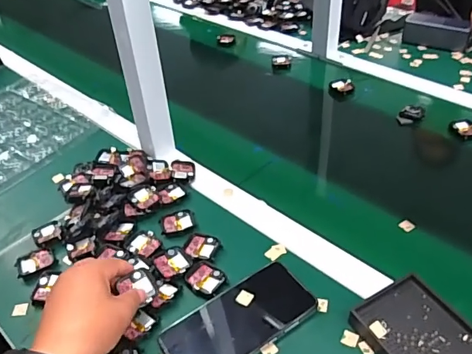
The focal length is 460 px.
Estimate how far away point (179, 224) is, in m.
0.605
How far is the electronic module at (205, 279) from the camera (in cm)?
53.3
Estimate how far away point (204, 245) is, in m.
0.569
